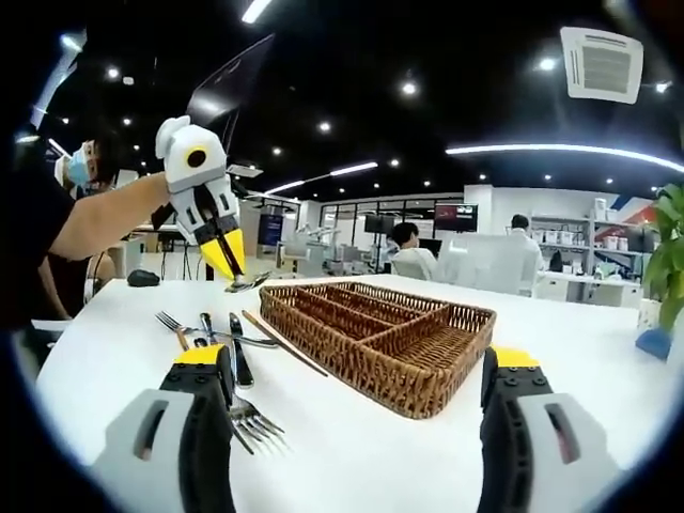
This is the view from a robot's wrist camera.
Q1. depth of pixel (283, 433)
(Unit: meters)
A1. 0.130

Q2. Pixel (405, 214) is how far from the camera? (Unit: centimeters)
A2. 477.8

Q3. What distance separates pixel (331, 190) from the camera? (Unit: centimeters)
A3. 490.4

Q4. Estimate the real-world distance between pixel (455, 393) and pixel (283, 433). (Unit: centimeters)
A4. 18.0

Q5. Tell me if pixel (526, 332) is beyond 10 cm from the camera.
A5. Yes

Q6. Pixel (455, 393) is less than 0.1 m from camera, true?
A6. No

